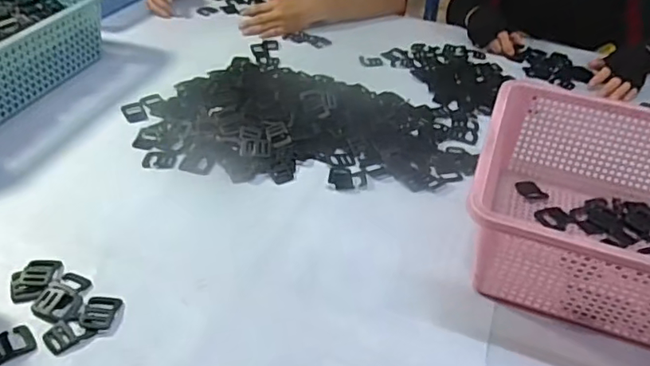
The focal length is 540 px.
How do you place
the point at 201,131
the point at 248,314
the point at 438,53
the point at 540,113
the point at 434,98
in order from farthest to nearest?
the point at 438,53, the point at 434,98, the point at 201,131, the point at 540,113, the point at 248,314

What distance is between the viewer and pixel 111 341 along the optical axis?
50.6 centimetres

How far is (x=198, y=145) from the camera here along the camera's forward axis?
76.0 centimetres

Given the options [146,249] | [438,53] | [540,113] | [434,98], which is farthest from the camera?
[438,53]

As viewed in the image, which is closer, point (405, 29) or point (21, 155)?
point (21, 155)

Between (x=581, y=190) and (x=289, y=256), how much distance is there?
40.8 cm

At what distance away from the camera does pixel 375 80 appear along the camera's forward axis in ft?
3.155

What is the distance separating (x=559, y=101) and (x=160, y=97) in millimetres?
588

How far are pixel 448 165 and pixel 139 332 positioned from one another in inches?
18.41

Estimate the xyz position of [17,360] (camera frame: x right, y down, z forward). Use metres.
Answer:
(-0.283, 0.163, 0.479)

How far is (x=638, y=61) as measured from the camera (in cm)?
120.4

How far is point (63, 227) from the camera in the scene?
62.3 centimetres

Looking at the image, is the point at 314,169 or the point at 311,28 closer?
the point at 314,169

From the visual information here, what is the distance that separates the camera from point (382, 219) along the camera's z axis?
674 millimetres

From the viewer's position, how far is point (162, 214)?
0.653 m

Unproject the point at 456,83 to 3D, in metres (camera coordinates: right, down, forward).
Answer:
(0.236, -0.177, 0.978)

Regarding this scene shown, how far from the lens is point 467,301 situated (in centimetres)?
57.6

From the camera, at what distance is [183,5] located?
1.191 meters

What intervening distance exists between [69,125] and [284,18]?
483mm

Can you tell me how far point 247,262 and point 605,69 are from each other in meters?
0.746

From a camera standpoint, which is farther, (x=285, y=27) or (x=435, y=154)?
(x=285, y=27)

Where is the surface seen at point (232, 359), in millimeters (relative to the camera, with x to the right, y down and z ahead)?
(-88, 169, 501)

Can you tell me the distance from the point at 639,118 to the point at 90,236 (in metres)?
0.683
